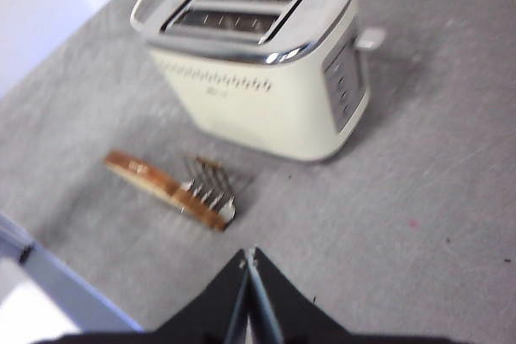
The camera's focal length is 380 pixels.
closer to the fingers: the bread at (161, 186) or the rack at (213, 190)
Go with the bread.
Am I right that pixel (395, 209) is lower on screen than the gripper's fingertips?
No.
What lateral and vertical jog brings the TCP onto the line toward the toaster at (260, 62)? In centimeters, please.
That's 1.0 centimetres right and 4.8 centimetres up.
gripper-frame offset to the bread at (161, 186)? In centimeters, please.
Go 8.9 centimetres left, 7.2 centimetres down and 25.9 centimetres forward.
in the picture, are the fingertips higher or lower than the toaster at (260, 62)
In the picture, the fingertips appear lower than the toaster at (260, 62).
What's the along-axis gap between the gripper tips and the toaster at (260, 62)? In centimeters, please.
Estimated 28.5 centimetres.
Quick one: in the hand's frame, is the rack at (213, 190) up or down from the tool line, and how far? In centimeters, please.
The up/down offset of the rack at (213, 190) from the tool axis, in the gripper's frame, is 12.7 centimetres down.
